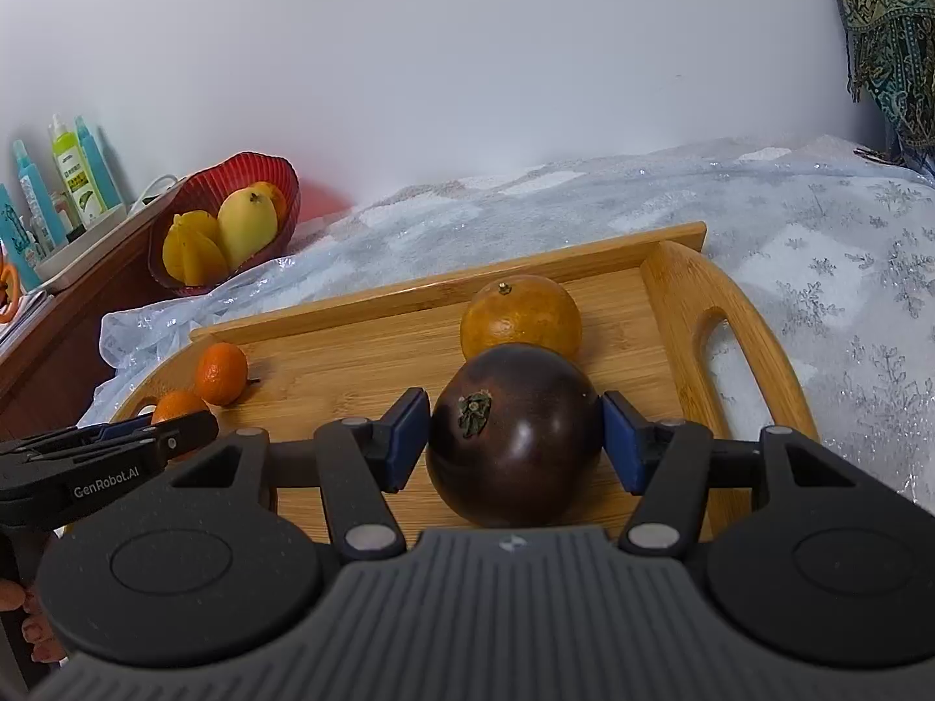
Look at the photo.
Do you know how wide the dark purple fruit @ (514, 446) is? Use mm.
46 mm.
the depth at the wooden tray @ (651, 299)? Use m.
0.246 m.
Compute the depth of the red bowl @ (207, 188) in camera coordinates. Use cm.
55.3 cm.
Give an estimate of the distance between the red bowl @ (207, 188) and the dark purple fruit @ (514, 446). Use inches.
24.7 in.
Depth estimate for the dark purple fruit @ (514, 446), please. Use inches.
4.5 in.
